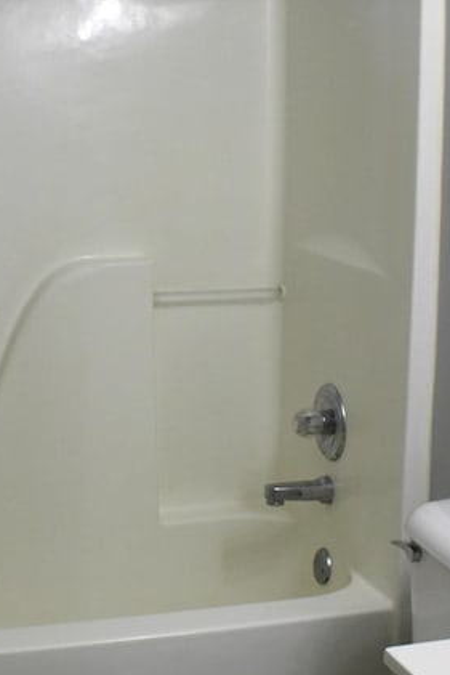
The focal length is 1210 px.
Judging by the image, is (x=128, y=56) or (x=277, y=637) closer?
(x=277, y=637)

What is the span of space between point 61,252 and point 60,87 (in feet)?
1.28

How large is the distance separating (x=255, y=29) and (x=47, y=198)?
25.7 inches

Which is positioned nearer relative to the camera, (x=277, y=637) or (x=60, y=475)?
(x=277, y=637)

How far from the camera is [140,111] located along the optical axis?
113 inches

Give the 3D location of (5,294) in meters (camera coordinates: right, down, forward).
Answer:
(-0.52, -0.10, 2.84)

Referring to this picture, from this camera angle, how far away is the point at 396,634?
8.01 ft

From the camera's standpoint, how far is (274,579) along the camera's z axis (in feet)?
9.68

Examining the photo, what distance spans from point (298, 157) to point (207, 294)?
0.40 metres

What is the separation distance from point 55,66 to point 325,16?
2.09ft

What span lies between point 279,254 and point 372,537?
79 centimetres

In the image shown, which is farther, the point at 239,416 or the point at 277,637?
the point at 239,416

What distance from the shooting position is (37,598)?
2853 millimetres

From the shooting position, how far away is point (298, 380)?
295 centimetres

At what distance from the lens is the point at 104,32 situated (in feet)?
9.26

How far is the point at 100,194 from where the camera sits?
2.88 m

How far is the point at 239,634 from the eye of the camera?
235cm

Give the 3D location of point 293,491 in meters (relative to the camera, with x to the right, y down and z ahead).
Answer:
(0.15, 0.33, 2.70)

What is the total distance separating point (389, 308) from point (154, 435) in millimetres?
738

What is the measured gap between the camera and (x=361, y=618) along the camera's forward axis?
7.96 ft

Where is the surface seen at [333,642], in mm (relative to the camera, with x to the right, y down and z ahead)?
(208, 586, 2418)
